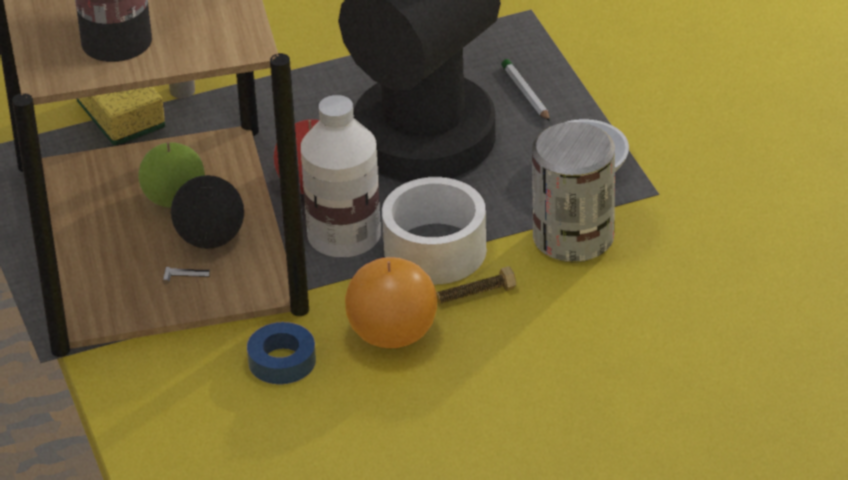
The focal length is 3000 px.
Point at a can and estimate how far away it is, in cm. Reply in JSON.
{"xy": [573, 191], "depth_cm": 265.4}
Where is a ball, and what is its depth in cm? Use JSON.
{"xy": [207, 211], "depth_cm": 268.7}
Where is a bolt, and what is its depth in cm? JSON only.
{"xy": [479, 286], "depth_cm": 267.5}
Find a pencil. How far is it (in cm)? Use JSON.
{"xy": [525, 88], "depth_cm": 289.6}
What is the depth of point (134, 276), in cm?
270.7
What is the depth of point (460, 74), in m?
2.786
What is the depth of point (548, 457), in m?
2.527
